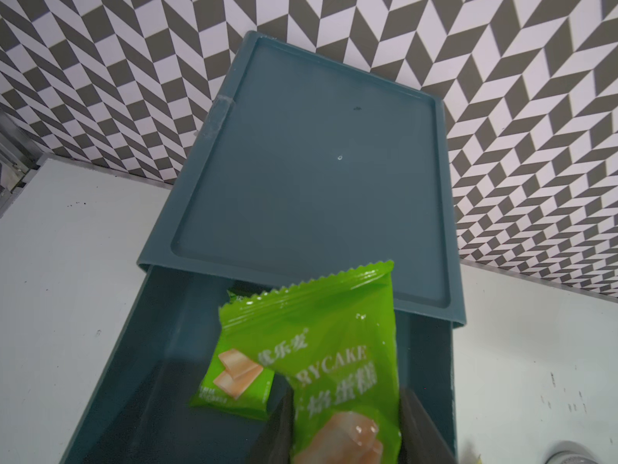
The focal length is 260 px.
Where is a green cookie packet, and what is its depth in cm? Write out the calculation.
Location: (236, 384)
Endpoints: (208, 369), (268, 396)
Size in pixels = sqrt((268 - 208)^2 + (396 - 369)^2) = 66 px
True size ≈ 4.1 cm
Depth = focal length * true size / size in pixels = 260 * 4.1 / 66 = 16.2 cm
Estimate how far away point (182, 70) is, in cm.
26.8
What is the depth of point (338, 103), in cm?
21.6
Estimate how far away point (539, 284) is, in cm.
50.4
